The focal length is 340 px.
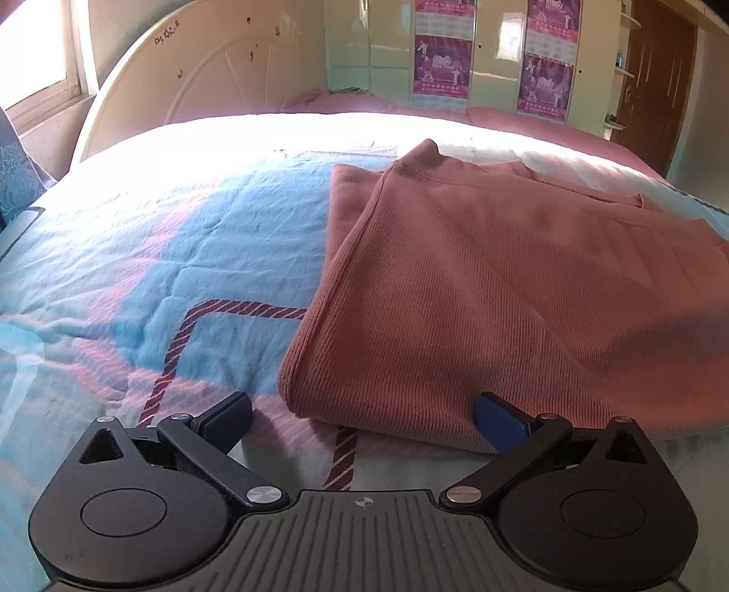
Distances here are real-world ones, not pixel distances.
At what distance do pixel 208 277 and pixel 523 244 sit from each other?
19.3 cm

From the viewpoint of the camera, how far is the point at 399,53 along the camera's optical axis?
1.798 m

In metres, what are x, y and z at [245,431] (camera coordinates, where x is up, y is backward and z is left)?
(-0.045, -0.125, 0.049)

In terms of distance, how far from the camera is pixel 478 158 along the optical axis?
1.086 ft

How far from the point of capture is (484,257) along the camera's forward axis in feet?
0.602

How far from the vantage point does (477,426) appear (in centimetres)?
12.7

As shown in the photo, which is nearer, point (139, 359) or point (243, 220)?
point (139, 359)

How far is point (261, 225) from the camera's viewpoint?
0.740ft

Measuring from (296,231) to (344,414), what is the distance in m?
0.140

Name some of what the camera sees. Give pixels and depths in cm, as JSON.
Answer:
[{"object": "bed", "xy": [160, 256], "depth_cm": 20.3}]

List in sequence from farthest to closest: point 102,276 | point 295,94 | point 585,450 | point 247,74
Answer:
point 295,94, point 247,74, point 102,276, point 585,450

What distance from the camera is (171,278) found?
18.8 cm

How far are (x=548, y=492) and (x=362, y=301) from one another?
0.378ft

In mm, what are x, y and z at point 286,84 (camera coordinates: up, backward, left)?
(1141, -1348, 397)

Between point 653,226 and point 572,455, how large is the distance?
0.341 metres

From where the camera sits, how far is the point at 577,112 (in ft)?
6.084

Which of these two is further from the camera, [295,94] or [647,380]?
[295,94]

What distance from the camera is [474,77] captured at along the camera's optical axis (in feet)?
6.036
